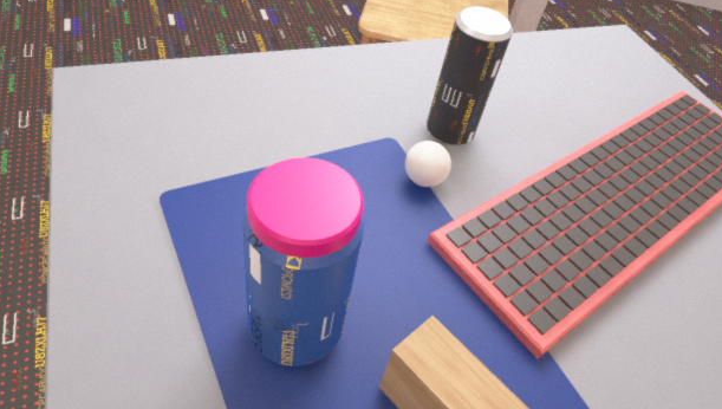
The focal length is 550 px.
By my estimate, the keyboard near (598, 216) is 50.1 centimetres from the camera.
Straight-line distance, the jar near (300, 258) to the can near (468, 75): 28.1 centimetres.
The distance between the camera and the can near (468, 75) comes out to 49.7 centimetres.
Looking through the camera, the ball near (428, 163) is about 49.0 centimetres away.
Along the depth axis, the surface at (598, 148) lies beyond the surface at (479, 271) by 11.8 centimetres.
